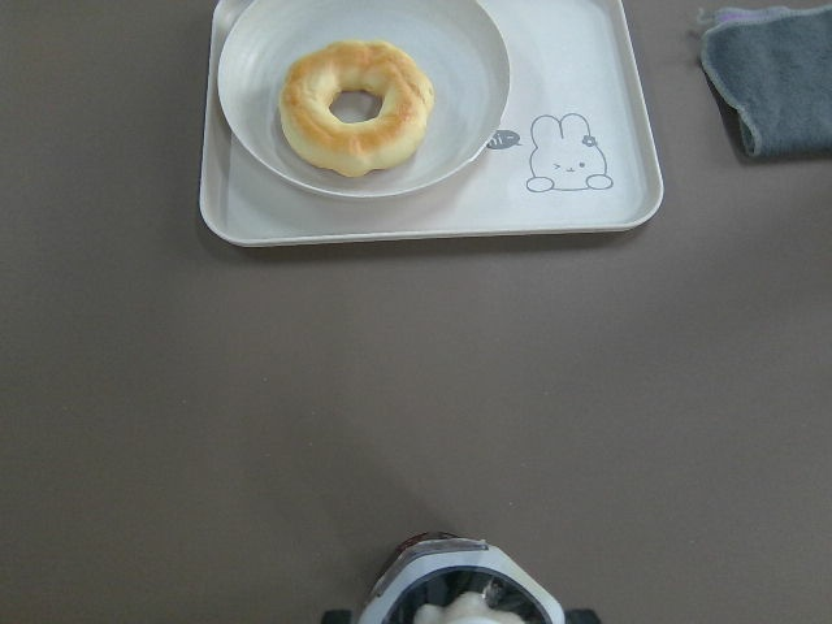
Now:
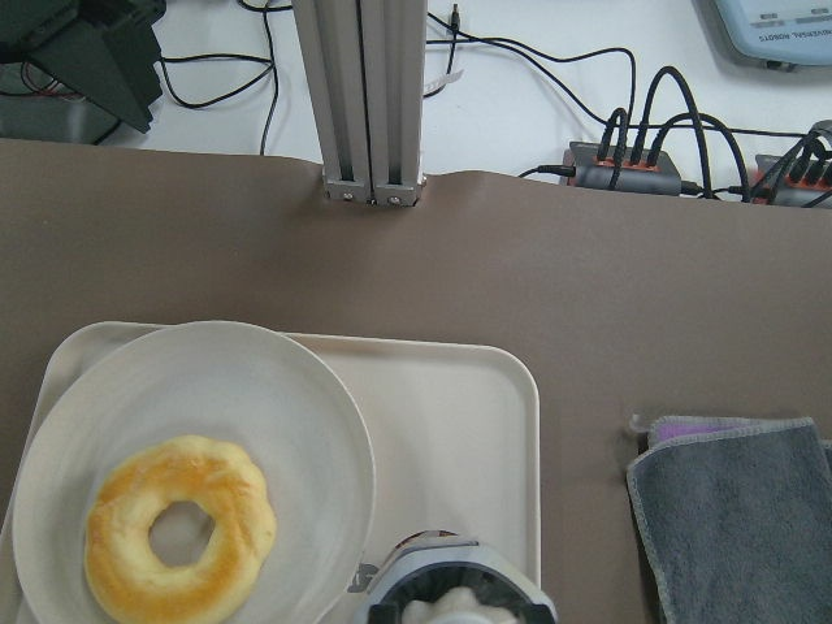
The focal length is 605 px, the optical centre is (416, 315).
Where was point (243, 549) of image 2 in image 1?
[415, 98]
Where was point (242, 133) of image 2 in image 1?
out of view
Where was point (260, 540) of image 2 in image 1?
[426, 93]
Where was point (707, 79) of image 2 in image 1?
out of view
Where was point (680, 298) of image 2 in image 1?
out of view
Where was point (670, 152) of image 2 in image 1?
out of view
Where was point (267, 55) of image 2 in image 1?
out of view
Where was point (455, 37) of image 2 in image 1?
out of view
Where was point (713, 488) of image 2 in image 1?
[770, 54]
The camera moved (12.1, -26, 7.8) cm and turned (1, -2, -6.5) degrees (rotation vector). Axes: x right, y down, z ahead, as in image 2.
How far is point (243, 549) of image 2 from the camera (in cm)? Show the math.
Same point in image 1: (415, 98)
Lens distortion: small
Corrected for the turn = (415, 98) rotated by (-1, 2, 6.5) degrees = (460, 112)
Parallax in y = 112 − 549 = -437 px
Pixels from centre = 112 − 315 = -203 px
Depth = (focal length × move down − pixels from centre × move ahead) ÷ parallax = (605 × (-26) − (-203) × 7.8) ÷ (-437) = (-15730 − (-1583.4)) ÷ (-437) = -14146.6 ÷ (-437) = 32.4 cm
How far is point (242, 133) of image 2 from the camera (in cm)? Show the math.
Same point in image 1: out of view, so can't triangulate
Depth by eye ≈ 57.7 cm
